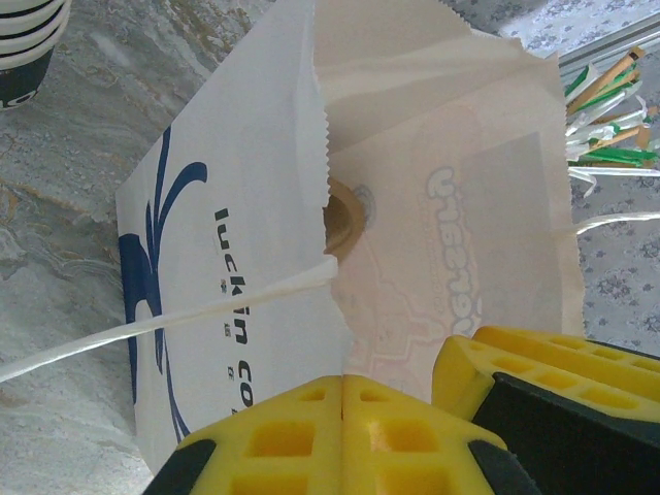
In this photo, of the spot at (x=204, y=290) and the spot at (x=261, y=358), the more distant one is the spot at (x=204, y=290).
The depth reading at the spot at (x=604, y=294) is 68.2 centimetres.
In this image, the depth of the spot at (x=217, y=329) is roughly 15.9 centimetres.
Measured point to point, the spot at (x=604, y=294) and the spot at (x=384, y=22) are 72.4 centimetres apart.
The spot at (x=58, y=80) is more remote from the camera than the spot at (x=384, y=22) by 18.1 centimetres.
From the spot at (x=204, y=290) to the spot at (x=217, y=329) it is 2.2 centimetres.
